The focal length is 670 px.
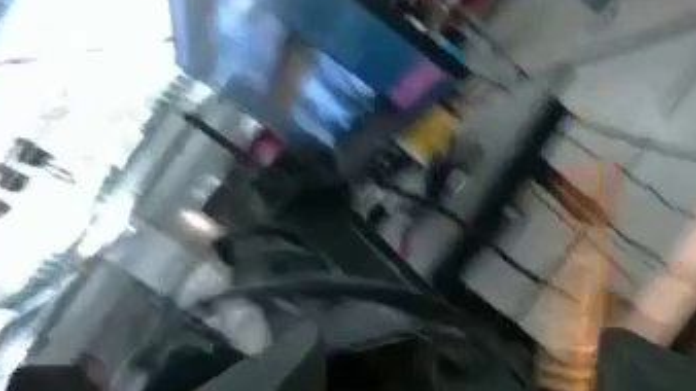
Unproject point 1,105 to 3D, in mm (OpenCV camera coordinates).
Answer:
(-2032, -520, 4135)

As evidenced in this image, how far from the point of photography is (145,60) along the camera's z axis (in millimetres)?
4480

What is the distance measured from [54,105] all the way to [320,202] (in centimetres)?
416.3

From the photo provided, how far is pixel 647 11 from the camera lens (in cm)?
385.8

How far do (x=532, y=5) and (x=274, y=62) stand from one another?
17.518ft

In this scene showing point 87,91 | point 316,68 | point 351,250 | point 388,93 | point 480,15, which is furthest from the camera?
point 480,15

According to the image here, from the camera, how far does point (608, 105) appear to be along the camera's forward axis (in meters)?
3.47

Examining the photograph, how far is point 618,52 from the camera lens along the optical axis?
3846 millimetres

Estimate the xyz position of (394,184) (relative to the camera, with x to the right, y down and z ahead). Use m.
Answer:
(0.084, -0.019, 1.179)

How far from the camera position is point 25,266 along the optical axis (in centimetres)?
436.0

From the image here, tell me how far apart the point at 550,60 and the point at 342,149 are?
4.14 m

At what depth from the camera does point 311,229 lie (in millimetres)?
548

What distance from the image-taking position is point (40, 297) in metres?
4.42

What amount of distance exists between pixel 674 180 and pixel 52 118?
3.59m

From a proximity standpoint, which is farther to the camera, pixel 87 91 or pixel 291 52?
pixel 87 91

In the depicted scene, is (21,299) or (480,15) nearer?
(21,299)

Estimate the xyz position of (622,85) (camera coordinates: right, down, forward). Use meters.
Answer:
(1.465, -0.585, 3.487)

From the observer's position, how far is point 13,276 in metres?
4.33

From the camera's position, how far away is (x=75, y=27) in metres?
3.95

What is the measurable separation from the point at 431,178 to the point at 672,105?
7.262 feet

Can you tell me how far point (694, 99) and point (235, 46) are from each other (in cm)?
230.4

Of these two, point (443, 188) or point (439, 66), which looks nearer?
point (439, 66)

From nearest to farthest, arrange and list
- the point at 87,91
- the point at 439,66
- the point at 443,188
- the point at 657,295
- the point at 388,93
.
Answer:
the point at 657,295
the point at 439,66
the point at 388,93
the point at 443,188
the point at 87,91
